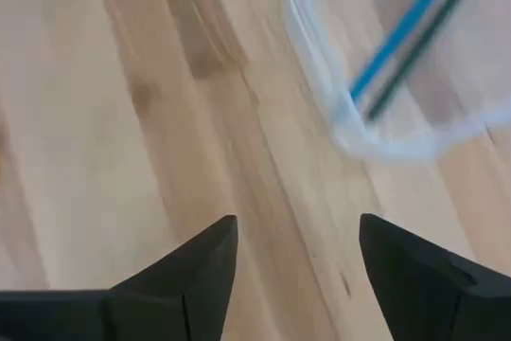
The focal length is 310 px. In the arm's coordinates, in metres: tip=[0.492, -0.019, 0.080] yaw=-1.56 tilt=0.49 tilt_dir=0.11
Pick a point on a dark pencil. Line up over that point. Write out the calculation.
Dark pencil: pixel (414, 57)
Going straight down, the gripper lands at: (292, 219)
Offset right in the image ≈ 0.081 m
Offset up in the image ≈ 0.105 m
Image right, in the arm's axes = (cos(yaw), sin(yaw)) = (cos(-1.56), sin(-1.56)) = (0.011, -1.000)
Image up, in the arm's axes = (-sin(yaw), cos(yaw)) = (1.000, 0.011)
Move = offset right × image right + offset up × image up = 0.081 × (0.011, -1.000) + 0.105 × (1.000, 0.011) = (0.106, -0.080) m
Goal = tip + move = (0.492, -0.019) + (0.106, -0.080) = (0.598, -0.099) m
Length of the move = √(0.106² + (-0.080)²) = 0.133 m
Lined up already (within 0.02 m)? 0.133 ≥ 0.02, so no
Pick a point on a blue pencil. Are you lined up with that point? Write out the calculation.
Blue pencil: pixel (393, 46)
Going straight down, the gripper lands at: (292, 219)
Offset right in the image ≈ 0.065 m
Offset up in the image ≈ 0.110 m
Image right, in the arm's axes = (cos(yaw), sin(yaw)) = (cos(-1.56), sin(-1.56)) = (0.011, -1.000)
Image up, in the arm's axes = (-sin(yaw), cos(yaw)) = (1.000, 0.011)
Move = offset right × image right + offset up × image up = 0.065 × (0.011, -1.000) + 0.110 × (1.000, 0.011) = (0.111, -0.064) m
Goal = tip + move = (0.492, -0.019) + (0.111, -0.064) = (0.603, -0.083) m
Length of the move = √(0.111² + (-0.064)²) = 0.128 m
Lined up (within 0.02 m)? 0.128 ≥ 0.02, so no
